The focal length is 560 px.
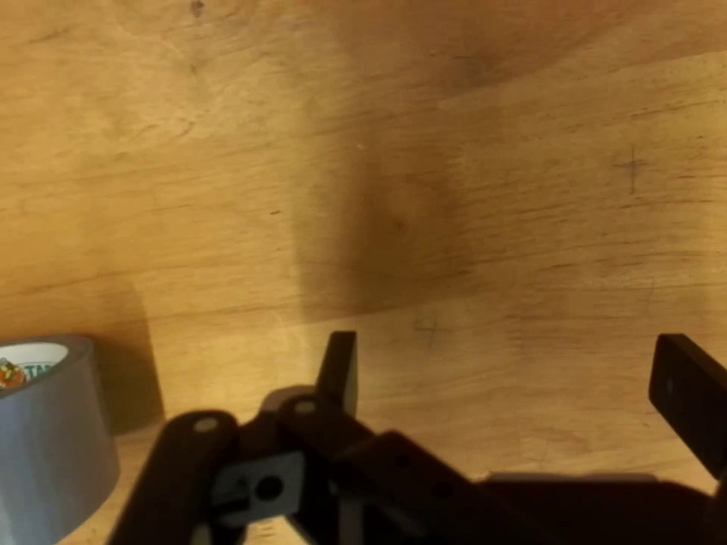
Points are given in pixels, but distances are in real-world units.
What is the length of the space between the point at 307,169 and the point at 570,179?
100 mm

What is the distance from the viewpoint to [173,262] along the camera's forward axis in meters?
0.221

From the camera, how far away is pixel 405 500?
0.269 feet

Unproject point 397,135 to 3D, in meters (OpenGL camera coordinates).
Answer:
(0.013, 0.051, -0.208)

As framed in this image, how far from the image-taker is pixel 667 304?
21.6 centimetres

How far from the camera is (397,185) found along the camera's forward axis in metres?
0.212

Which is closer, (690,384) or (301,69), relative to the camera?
(690,384)

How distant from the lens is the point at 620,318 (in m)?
0.218

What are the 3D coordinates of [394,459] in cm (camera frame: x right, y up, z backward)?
(0.5, -3.1, -9.1)

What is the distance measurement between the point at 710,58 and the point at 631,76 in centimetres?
3.0

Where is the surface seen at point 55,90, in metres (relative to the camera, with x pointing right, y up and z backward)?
(-0.111, 0.066, -0.210)

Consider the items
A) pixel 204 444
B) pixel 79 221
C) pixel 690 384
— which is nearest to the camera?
pixel 204 444

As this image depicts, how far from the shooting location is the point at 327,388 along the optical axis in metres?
0.126

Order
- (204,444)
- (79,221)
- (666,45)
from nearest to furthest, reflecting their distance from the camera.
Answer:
(204,444) → (666,45) → (79,221)

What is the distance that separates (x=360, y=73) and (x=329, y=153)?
0.103 feet

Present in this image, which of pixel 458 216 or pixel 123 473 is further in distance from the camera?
pixel 123 473

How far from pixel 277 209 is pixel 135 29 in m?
0.080

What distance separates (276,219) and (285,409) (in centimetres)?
11.3

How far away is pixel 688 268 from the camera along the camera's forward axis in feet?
0.698

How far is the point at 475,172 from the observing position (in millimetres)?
209

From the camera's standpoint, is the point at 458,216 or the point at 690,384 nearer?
the point at 690,384

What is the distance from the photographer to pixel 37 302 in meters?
0.226

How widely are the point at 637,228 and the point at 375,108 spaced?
0.112 m
